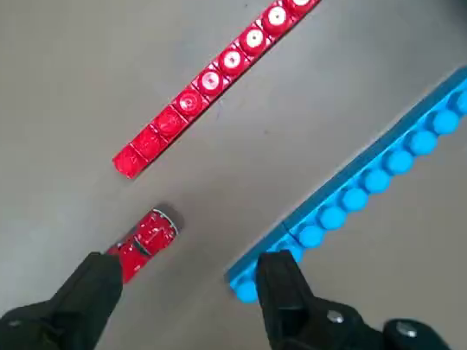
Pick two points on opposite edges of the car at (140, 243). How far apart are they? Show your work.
Real span ≈ 3.9 cm
Edge pixels: (130, 232), (152, 256)
Span in pixels = sqrt((152 - 130)^2 + (256 - 232)^2) = 33 px
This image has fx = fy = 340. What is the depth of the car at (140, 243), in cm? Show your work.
Depth = focal length * real span / span in pixels = 340 * 3.9 / 33 = 40.2 cm
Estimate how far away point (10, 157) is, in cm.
41.2
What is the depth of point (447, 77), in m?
0.40
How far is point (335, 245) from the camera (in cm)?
42.4
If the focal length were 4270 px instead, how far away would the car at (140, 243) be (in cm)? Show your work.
Depth = focal length * real span / span in pixels = 4270 * 3.9 / 33 = 504.6 cm
